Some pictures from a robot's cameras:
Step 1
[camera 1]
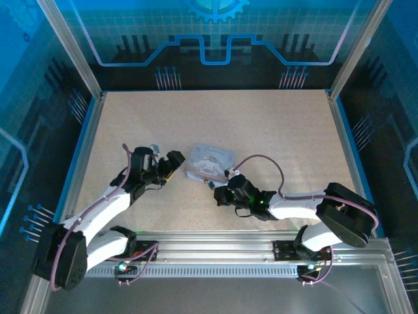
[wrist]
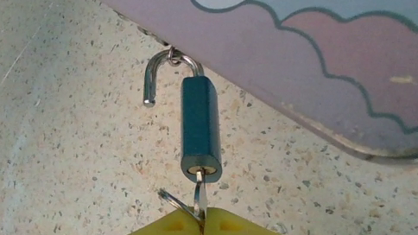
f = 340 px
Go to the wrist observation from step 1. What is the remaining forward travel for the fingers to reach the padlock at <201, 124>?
0.009 m.
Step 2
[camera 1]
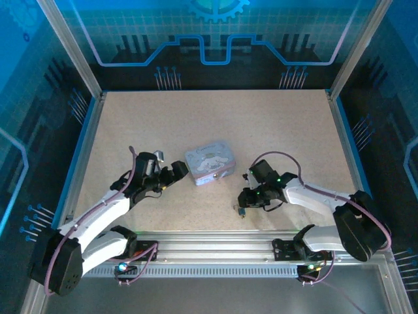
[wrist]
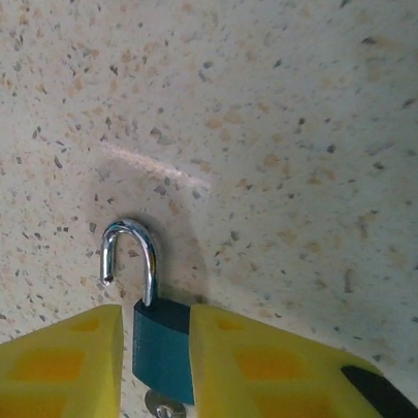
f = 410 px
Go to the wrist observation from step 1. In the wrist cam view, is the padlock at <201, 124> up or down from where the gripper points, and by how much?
0.027 m up in the tool frame.
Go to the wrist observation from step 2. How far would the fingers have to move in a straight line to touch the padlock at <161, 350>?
I'd put it at 0.022 m.
